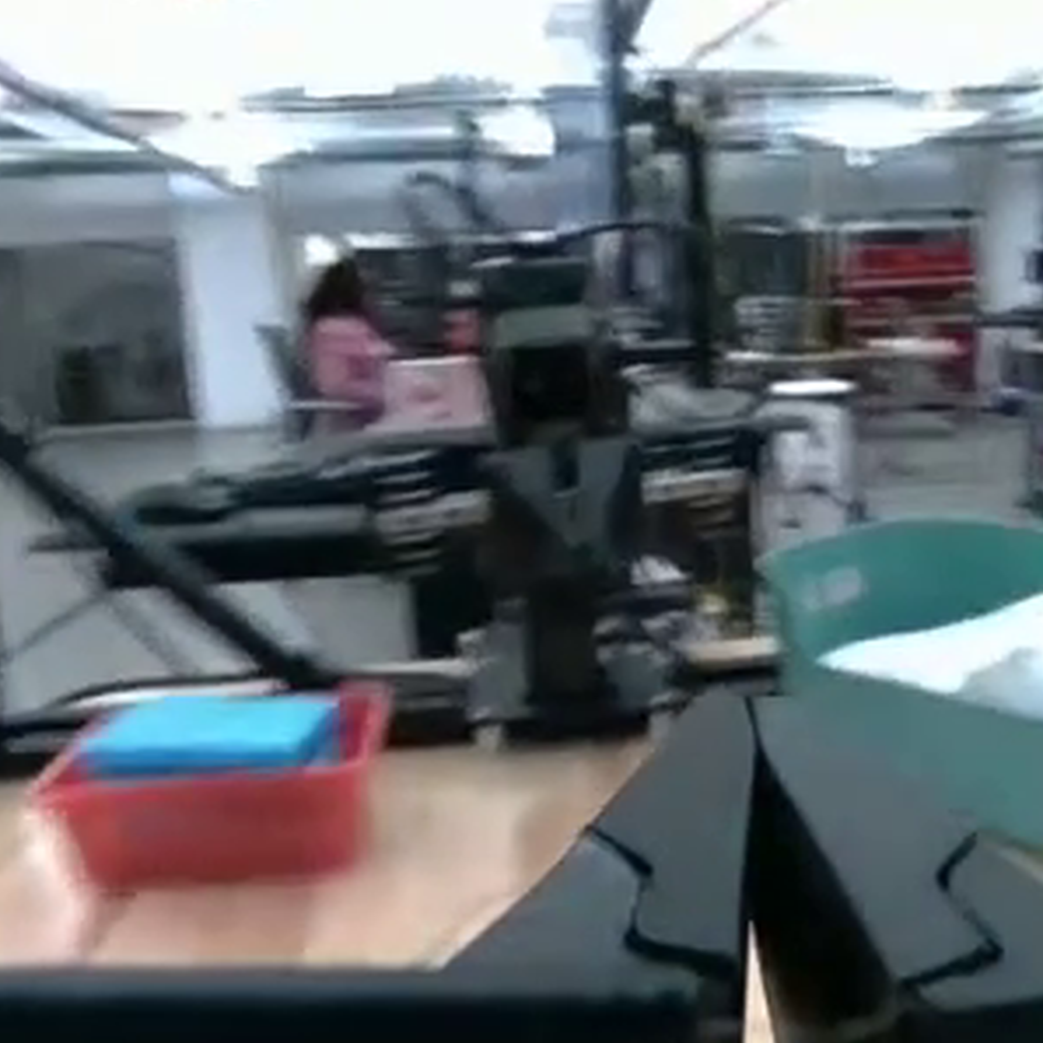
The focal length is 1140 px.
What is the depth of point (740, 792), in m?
0.082
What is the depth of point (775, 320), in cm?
532.8
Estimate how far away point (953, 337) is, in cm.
532.5
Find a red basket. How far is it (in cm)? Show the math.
Location: (215, 827)
Endpoints: (66, 823), (369, 773)
Apparent span = √((369 − 66)² + (823 − 773)²) = 307 px
Real span ≈ 13.9 cm
Distance = focal length × real span ÷ apparent span = 1140 × 13.9 ÷ 307 = 51.6 cm
